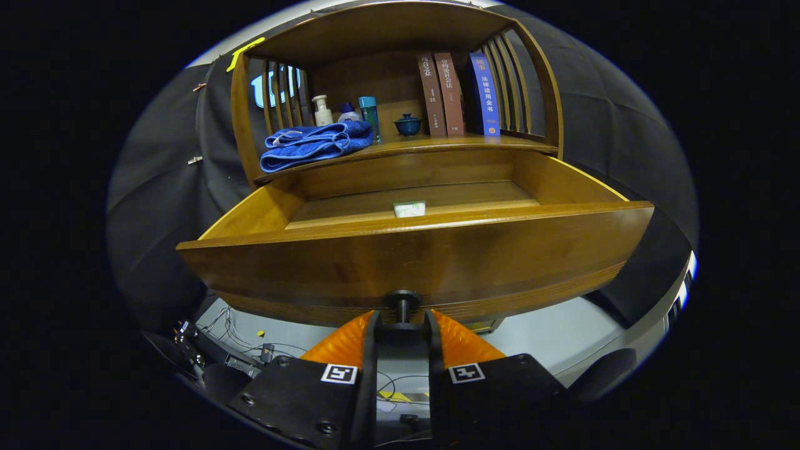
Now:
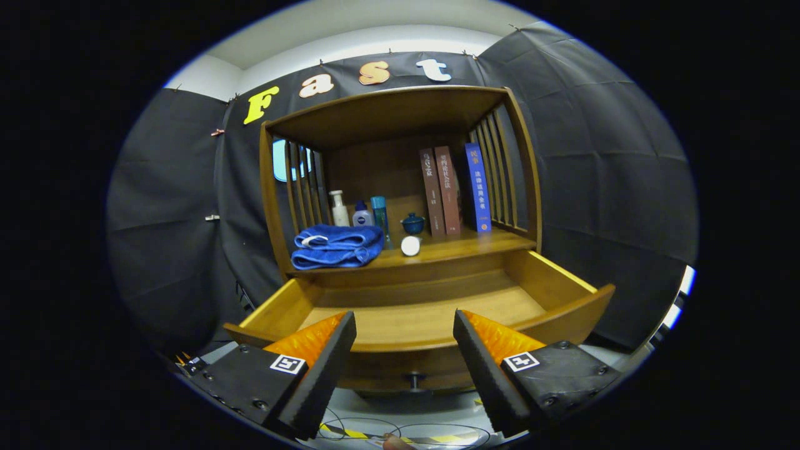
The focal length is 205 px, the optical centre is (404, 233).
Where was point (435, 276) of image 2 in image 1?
[432, 180]
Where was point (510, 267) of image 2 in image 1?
[521, 178]
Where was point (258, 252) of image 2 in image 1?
[243, 183]
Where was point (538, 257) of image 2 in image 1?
[559, 161]
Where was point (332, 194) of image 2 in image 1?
[315, 99]
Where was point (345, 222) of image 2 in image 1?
[328, 123]
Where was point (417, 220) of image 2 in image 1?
[413, 119]
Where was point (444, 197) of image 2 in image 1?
[445, 96]
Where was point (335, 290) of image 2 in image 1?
[317, 202]
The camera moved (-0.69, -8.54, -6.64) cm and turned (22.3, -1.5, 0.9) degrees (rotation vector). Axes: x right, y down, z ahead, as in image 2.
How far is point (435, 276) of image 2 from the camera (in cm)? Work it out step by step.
Match in image 1: (432, 180)
Lens distortion: too large to triangulate
Estimated depth ~ 49.4 cm
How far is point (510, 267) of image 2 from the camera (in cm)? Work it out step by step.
Match in image 1: (521, 178)
Lens distortion: too large to triangulate
Estimated depth ~ 44.5 cm
